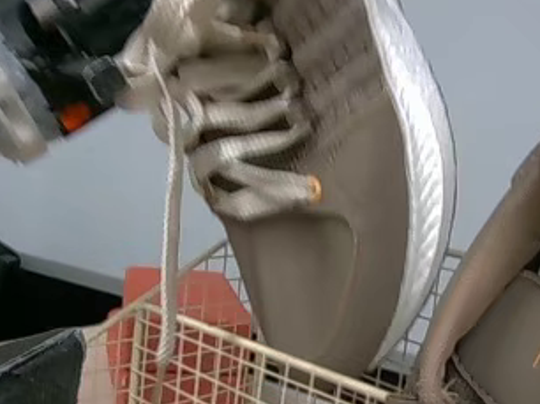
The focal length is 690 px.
Of the big tan shoe at x=295, y=78 and pixel x=465, y=373, the more remote from the camera is the big tan shoe at x=295, y=78.
Between pixel x=475, y=332 and pixel x=251, y=113, the one that lies farther from the camera is pixel x=251, y=113.
The distance between the camera and pixel x=288, y=170 comes out to 22 cm.
The estimated distance from pixel x=465, y=378 to the big tan shoe at x=295, y=78 is 10 cm.
Looking through the camera, pixel x=502, y=304 is about 19 cm away.
